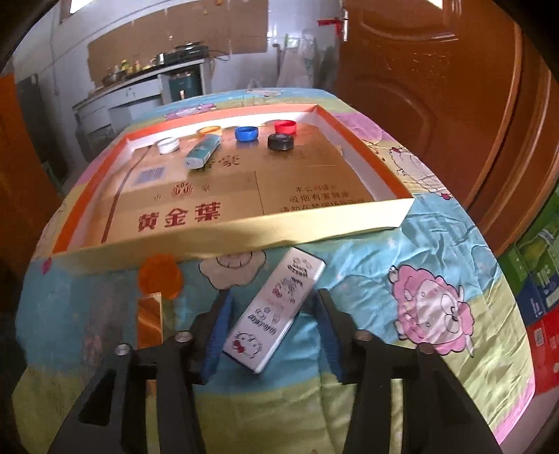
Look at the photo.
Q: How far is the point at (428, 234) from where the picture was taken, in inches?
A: 6.3 inches
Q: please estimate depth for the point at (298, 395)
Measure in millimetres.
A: 90 millimetres
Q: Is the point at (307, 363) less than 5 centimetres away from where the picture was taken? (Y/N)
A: N
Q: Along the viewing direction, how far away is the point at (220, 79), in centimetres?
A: 150.1 centimetres
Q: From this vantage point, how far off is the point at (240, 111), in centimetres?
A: 26.7 centimetres
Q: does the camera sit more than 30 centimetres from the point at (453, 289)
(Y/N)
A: N
